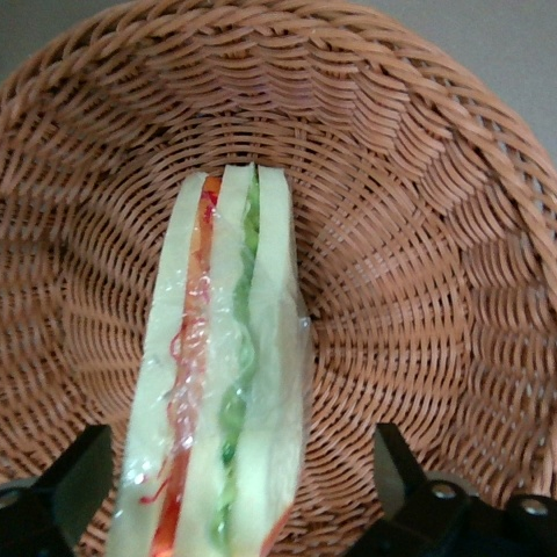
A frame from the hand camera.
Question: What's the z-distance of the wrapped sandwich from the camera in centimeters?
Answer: 13.2

